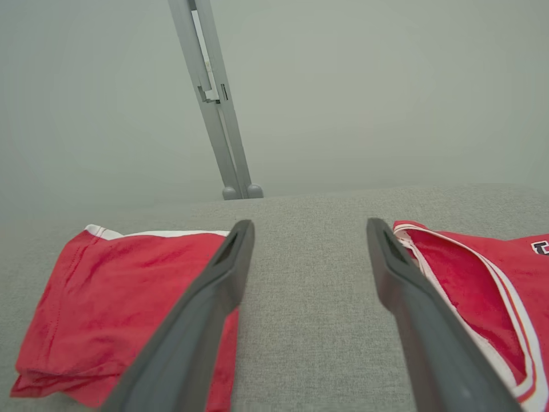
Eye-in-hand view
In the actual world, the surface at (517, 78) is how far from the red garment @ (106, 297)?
~0.826 m

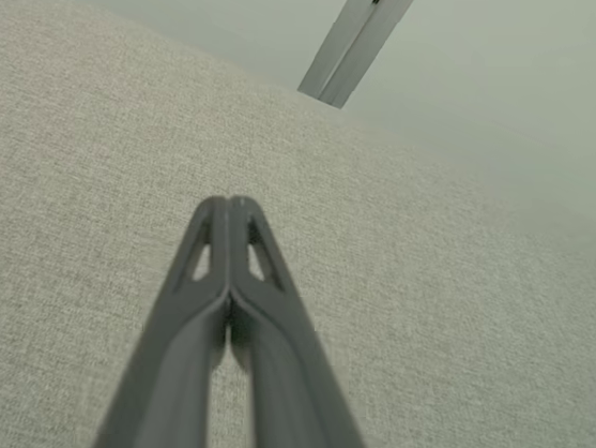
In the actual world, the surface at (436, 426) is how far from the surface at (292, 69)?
~0.604 m

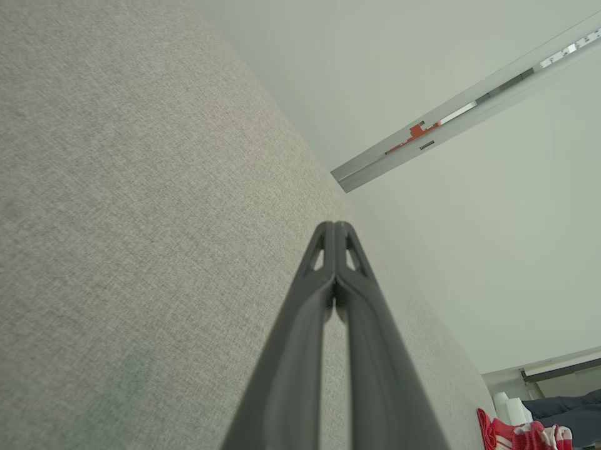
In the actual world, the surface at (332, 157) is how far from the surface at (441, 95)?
~0.283 m

